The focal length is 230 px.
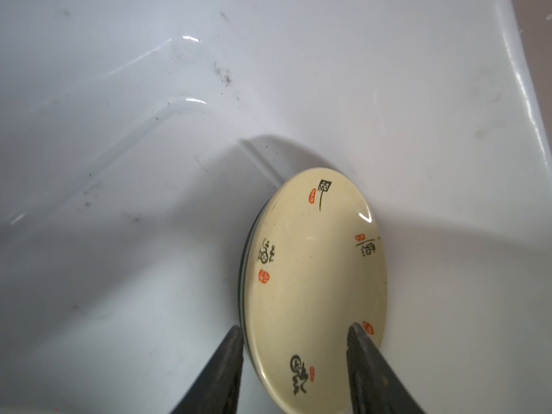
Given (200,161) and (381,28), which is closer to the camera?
(381,28)

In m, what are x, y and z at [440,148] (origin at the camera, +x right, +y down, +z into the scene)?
(0.107, -0.035, 0.142)

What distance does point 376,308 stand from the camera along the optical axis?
8.00 inches

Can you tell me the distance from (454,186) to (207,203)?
0.560ft

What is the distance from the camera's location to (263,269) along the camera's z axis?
13.9 cm

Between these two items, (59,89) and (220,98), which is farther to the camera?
(220,98)

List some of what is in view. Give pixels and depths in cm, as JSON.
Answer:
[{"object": "plastic bin", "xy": [467, 179], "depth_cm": 14.8}]

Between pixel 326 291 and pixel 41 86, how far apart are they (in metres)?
0.187

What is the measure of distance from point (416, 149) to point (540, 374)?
145mm

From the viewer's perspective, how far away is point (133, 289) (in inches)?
4.76

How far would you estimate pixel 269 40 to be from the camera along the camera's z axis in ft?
0.473

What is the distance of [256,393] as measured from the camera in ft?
0.502

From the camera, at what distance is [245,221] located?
0.542ft

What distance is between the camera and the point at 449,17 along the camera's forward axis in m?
0.098

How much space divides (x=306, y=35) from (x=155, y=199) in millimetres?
122

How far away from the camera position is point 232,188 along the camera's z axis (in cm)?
16.2

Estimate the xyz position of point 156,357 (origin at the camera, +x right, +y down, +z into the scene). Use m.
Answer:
(-0.058, 0.069, 0.122)

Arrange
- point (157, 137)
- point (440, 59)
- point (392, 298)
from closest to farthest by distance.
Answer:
point (440, 59), point (157, 137), point (392, 298)
